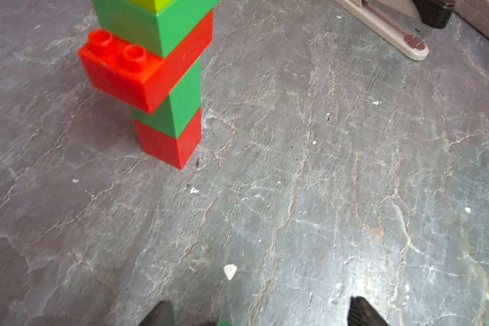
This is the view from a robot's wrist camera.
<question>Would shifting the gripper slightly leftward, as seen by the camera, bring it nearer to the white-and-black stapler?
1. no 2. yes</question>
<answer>1</answer>
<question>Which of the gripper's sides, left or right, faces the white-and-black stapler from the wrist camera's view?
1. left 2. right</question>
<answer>2</answer>
